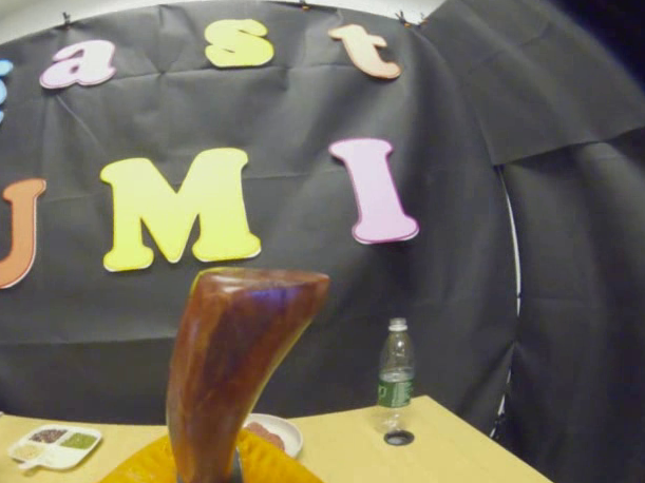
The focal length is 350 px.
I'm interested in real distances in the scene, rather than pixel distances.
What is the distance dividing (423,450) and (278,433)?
0.893 feet

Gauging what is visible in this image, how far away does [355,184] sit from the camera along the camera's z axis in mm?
816

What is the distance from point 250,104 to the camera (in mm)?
819

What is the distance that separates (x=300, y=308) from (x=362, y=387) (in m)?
0.771

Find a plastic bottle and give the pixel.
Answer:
(395, 377)

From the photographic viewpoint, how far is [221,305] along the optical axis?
0.068m

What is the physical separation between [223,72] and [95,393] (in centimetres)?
100.5

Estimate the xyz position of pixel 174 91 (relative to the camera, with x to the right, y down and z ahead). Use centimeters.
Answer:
(-34.2, -47.1, 76.7)

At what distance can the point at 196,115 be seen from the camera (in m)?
0.773

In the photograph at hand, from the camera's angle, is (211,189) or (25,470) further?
(211,189)

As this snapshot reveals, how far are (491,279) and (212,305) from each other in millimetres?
964

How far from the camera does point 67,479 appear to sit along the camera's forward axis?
0.876 feet

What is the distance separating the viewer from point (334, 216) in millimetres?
791

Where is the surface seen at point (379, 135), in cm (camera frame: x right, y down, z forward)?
(17.0, -31.8, 86.8)

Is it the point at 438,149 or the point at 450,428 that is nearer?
the point at 450,428

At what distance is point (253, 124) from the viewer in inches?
31.85

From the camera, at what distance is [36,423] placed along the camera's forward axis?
411 mm

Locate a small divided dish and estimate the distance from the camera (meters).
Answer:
(56, 445), 0.344 meters

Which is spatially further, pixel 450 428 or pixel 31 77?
pixel 31 77
